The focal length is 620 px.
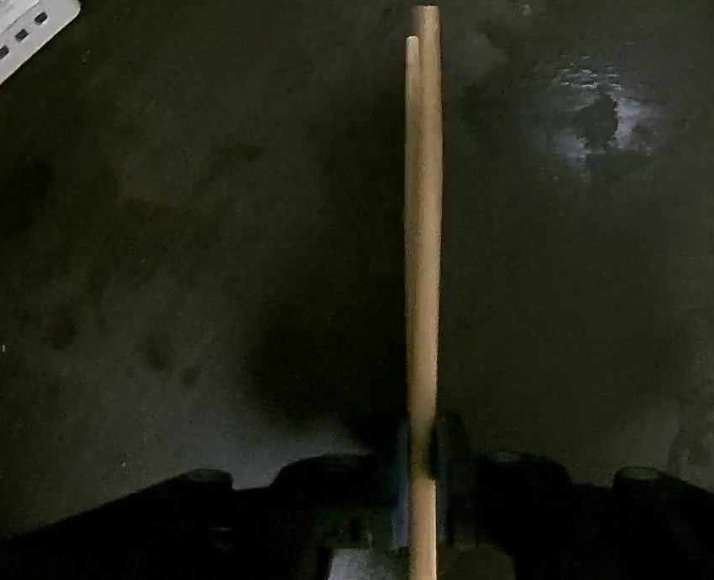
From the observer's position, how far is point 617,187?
182 mm

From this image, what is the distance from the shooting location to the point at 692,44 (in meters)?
0.189

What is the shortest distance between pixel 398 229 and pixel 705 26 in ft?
0.449

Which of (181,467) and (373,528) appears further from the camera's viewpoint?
(181,467)

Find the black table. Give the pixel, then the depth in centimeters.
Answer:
(664, 287), 17.4 centimeters

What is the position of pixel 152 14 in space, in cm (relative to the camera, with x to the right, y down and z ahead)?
(-7.9, -10.2, 21.5)

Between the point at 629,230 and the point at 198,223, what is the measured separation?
13.3 centimetres

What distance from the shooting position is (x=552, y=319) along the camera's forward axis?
176 millimetres

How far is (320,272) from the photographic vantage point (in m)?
0.187

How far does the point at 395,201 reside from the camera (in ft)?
0.618

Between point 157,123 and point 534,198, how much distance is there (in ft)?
0.415

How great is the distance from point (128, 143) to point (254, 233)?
59 mm

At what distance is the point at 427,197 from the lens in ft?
0.468

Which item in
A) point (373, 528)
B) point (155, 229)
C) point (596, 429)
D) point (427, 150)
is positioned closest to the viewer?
point (373, 528)

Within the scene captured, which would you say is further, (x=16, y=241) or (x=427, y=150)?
(x=16, y=241)

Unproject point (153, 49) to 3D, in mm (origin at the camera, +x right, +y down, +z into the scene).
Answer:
(-75, -86, 211)

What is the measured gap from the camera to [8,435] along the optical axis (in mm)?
188

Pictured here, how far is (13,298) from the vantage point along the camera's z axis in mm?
197
